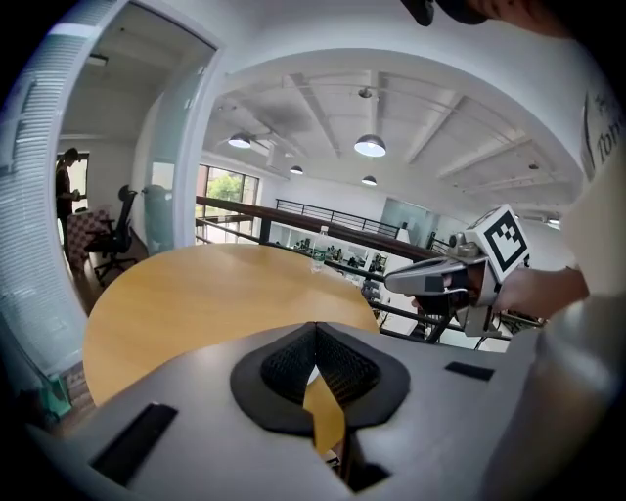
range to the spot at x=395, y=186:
213.1 in.
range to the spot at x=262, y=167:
212.5 in.
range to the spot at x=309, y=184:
244.4 in.
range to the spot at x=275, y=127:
157.7 in.
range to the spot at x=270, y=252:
34.1 in.
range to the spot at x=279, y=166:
167.5 in.
